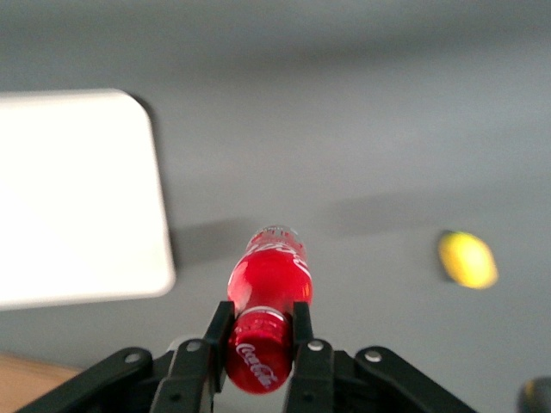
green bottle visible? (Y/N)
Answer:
N
What's the z-distance of the bottle from the camera (inches)? Leave out the unit. Not visible? Then just say "missing".
Answer:
7.1
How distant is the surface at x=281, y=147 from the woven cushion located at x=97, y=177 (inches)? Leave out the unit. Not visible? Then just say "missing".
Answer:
missing
Quick one: depth of the surface at x=420, y=49 (inches)? Leave out the unit.
Answer:
16.0
What is the distance between the camera and the surface at x=516, y=218 (inches)? Leave out the unit.
Answer:
19.0
